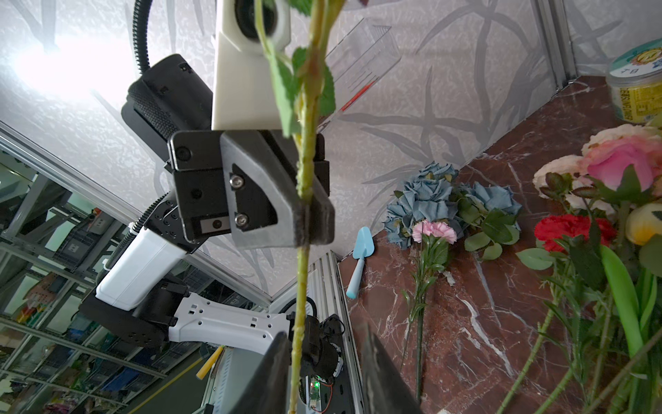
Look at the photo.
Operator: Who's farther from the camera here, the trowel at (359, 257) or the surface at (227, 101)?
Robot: The trowel at (359, 257).
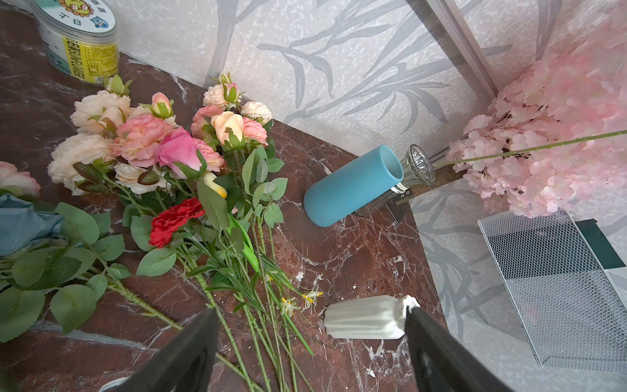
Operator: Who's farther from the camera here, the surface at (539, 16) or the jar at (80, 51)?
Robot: The surface at (539, 16).
